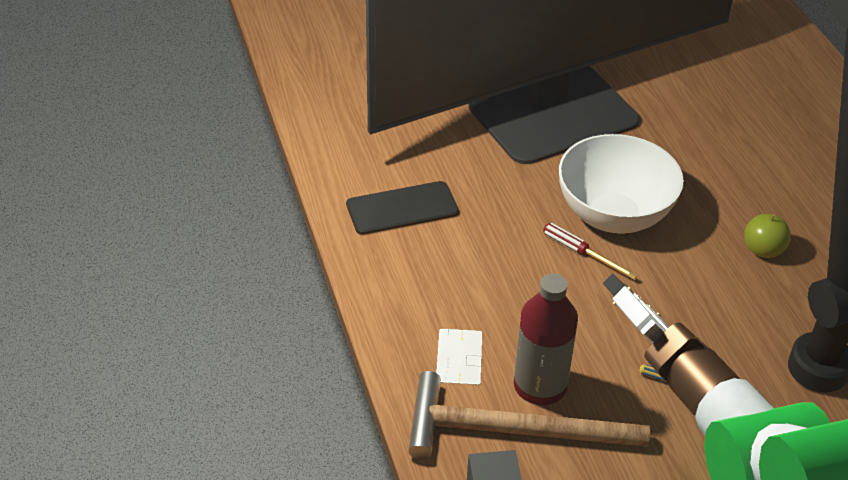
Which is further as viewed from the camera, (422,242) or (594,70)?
(594,70)

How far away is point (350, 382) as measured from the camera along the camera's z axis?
93.82 inches

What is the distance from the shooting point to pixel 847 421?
871 millimetres

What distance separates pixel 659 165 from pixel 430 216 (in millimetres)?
327

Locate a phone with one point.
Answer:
[401,207]

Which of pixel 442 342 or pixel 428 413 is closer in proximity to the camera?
pixel 428 413

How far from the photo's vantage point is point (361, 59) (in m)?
1.995

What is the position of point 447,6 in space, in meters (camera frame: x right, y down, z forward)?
(0.031, -0.307, 1.660)

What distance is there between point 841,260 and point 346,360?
1.194 m

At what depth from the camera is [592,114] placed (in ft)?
6.207

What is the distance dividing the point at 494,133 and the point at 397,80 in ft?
0.706

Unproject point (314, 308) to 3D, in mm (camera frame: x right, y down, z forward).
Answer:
(-218, 136, 2515)

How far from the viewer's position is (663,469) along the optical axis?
145.0cm

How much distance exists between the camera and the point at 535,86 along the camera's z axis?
6.132 ft

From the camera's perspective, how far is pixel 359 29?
2052 mm

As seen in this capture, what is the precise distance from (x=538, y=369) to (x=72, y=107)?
1.822 metres

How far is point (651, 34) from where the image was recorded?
1889 mm

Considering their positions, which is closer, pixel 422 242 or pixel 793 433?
pixel 793 433

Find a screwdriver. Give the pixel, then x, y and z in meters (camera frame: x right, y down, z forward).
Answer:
[580, 247], at (0.209, 0.010, 1.683)
